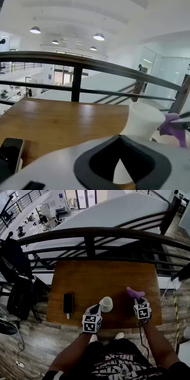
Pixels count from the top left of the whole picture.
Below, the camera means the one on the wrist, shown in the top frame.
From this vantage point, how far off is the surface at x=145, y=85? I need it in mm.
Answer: about 3485 millimetres
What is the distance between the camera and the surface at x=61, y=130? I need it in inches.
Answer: about 11.9 inches
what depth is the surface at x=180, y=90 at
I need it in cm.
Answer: about 75.3 centimetres
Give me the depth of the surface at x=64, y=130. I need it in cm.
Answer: about 30.5 centimetres
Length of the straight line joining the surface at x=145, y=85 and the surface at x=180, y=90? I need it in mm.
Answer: about 3046 millimetres
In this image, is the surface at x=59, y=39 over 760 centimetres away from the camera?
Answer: no
